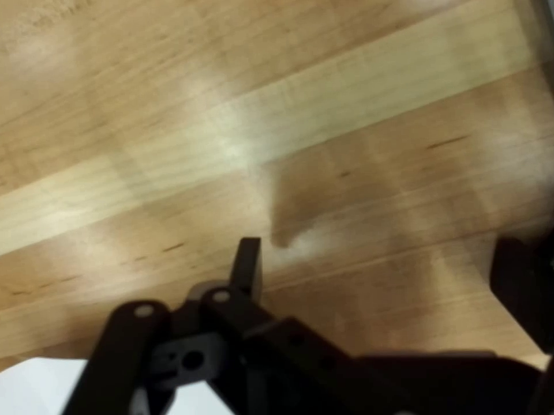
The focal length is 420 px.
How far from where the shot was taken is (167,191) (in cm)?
18.4

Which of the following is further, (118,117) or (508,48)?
(118,117)

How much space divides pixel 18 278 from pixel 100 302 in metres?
0.046

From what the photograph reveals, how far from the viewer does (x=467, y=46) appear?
13.7 centimetres

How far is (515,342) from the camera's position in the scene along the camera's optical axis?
6.47 inches

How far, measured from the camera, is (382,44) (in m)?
0.144

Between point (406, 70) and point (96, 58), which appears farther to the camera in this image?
point (96, 58)

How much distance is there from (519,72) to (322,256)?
97 millimetres

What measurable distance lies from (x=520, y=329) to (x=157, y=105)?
0.170 m

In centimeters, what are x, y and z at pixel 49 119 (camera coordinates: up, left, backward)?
(3.8, 9.7, -18.8)

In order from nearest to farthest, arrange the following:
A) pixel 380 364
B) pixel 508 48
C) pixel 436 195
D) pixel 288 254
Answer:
pixel 380 364 < pixel 508 48 < pixel 436 195 < pixel 288 254

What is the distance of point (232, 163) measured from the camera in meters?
0.172

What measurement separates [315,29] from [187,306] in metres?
0.102

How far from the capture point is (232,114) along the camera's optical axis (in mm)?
166

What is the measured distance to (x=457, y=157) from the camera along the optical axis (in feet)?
0.488

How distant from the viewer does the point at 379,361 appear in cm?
9.3

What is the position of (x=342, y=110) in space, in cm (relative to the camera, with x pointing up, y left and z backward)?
(3.6, -2.4, -15.4)

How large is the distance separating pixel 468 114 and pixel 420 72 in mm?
22

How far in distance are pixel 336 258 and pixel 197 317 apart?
0.250 feet

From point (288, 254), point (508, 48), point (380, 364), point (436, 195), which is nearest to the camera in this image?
point (380, 364)

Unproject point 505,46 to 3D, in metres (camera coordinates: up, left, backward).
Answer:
(0.053, -0.075, -0.134)

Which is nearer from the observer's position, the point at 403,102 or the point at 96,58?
the point at 403,102

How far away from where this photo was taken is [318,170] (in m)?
0.164
